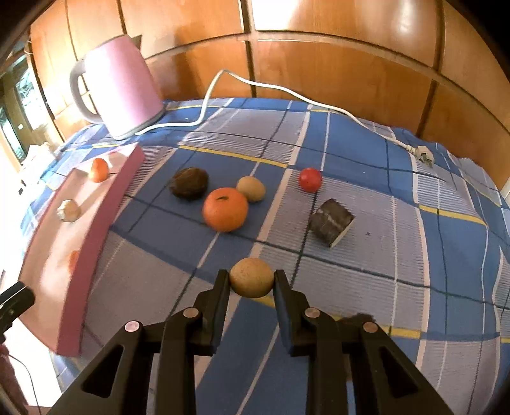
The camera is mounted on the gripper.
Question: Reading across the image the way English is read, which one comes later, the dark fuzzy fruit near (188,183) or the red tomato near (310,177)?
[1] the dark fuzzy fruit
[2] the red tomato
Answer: [2]

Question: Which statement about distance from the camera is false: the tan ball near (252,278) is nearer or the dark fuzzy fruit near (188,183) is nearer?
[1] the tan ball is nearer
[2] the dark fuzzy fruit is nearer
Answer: [2]

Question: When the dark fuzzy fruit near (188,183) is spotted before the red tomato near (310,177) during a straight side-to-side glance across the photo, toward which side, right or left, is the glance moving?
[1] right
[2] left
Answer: [1]

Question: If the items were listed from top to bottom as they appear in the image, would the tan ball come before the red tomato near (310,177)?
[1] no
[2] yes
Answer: [1]

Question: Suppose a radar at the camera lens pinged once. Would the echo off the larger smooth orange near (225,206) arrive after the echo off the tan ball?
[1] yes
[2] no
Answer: [1]

